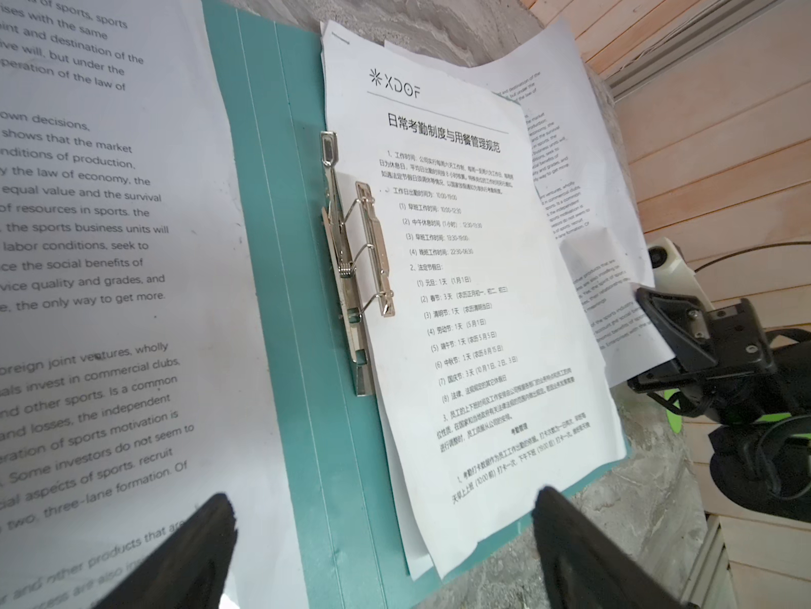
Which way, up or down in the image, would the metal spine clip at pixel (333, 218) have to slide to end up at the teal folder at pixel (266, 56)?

up

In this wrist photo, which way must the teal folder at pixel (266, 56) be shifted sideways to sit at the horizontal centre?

right

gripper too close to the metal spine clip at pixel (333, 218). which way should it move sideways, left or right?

right

